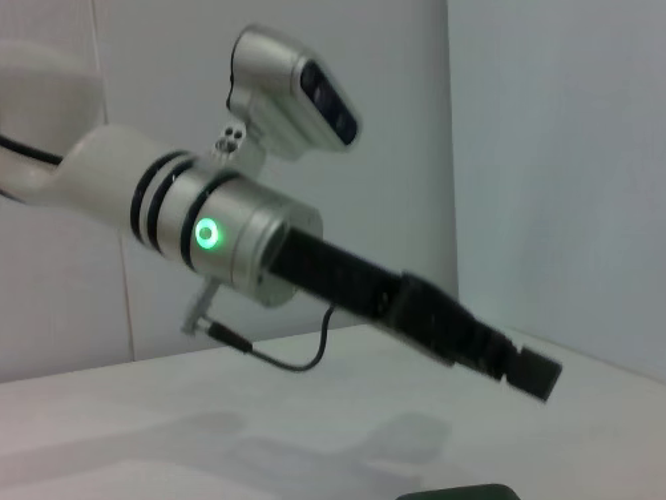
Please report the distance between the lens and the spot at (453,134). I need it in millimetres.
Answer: 911 mm
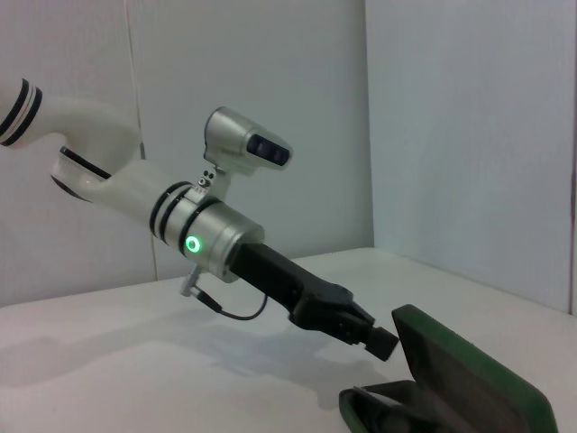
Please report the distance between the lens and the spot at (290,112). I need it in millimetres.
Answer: 859 mm
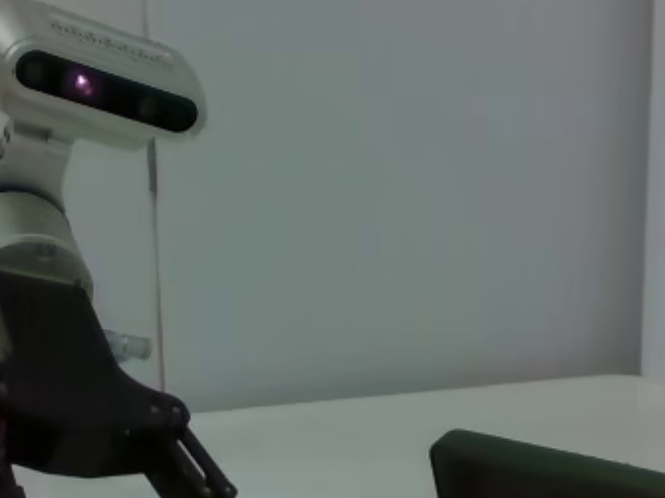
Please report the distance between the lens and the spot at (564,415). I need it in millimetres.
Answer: 853 mm
